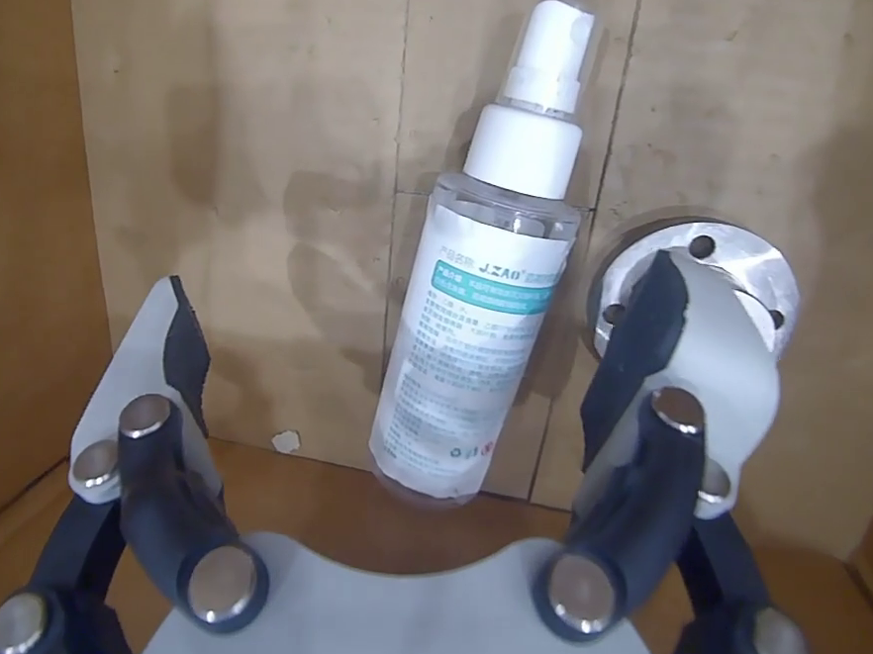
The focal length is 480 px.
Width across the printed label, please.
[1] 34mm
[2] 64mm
[1] 34mm
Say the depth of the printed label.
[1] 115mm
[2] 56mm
[1] 115mm
